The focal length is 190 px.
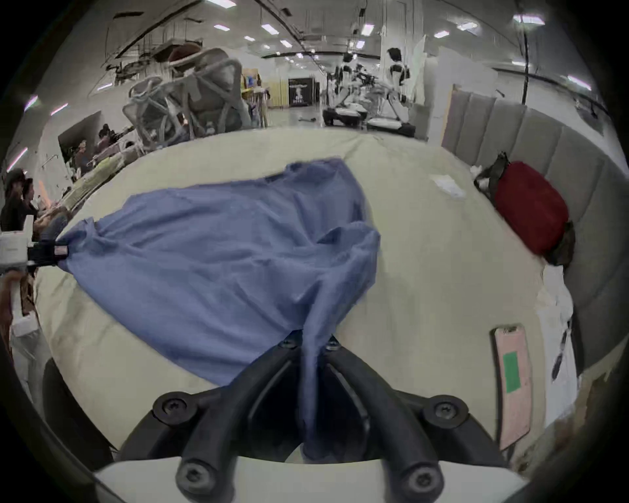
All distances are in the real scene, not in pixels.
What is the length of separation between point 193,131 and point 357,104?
3282 mm

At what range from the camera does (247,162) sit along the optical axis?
45.5 centimetres

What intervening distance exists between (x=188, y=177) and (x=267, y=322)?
1.618 feet

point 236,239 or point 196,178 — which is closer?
point 236,239

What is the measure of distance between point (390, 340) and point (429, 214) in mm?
249

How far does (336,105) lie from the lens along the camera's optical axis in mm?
2812

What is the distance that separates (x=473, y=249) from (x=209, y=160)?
73.5 centimetres

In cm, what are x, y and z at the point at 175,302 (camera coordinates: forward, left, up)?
(15.3, 14.3, -5.2)

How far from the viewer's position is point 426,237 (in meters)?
0.252

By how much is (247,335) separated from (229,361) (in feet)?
0.092

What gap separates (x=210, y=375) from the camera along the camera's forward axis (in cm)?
12.0

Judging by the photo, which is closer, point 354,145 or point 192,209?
point 192,209

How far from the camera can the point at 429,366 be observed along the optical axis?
13.3cm

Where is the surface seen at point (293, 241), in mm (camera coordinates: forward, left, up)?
(218, 25, 12)

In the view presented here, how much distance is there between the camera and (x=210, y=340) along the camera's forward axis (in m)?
0.134

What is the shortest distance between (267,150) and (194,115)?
0.881m

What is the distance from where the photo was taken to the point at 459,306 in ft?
0.569

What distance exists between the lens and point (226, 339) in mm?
139

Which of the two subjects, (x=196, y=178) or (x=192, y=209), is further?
(x=196, y=178)

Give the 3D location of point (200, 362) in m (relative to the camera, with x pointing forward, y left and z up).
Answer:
(0.125, 0.099, -0.097)

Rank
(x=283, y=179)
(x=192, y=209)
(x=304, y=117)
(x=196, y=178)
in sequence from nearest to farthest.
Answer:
(x=192, y=209)
(x=283, y=179)
(x=196, y=178)
(x=304, y=117)

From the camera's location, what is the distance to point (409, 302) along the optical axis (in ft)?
0.601

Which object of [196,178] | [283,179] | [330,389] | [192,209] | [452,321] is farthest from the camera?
[196,178]
